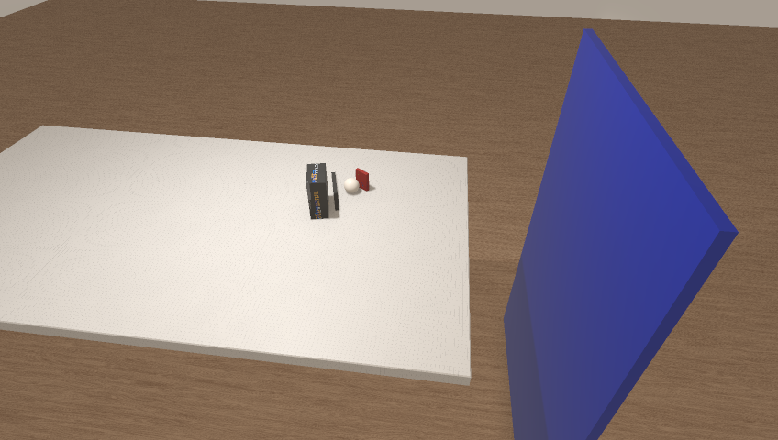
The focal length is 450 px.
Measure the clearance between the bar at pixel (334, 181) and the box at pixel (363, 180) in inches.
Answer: 2.0 inches
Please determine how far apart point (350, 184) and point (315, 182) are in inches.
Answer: 5.6 inches
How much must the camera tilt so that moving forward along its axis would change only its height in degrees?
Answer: 50°
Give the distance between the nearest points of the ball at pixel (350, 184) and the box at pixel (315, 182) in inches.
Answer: 1.8 inches
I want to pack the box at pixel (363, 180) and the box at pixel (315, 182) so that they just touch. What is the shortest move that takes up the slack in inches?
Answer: 3.4 inches
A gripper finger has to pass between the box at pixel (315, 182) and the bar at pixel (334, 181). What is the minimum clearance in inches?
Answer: 0.5 inches
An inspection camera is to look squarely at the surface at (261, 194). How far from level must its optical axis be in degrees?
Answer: 90°
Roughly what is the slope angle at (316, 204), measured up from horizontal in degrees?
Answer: 90°
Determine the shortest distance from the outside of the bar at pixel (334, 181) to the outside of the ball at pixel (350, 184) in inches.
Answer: 0.8 inches
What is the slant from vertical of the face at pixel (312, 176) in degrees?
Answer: 90°
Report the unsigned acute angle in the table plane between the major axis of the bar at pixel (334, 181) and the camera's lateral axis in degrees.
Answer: 81°
